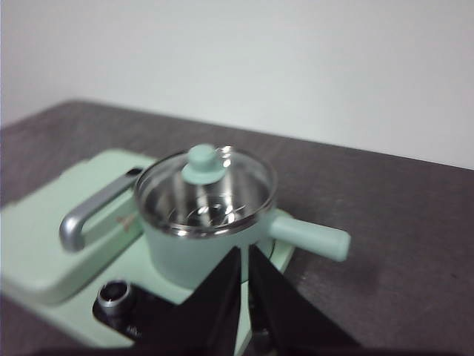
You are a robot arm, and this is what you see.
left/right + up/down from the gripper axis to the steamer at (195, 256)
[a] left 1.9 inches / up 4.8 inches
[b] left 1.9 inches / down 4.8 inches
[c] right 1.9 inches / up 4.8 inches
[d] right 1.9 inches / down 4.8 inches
b
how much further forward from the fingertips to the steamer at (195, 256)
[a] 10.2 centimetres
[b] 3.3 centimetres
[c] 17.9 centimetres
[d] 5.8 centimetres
c
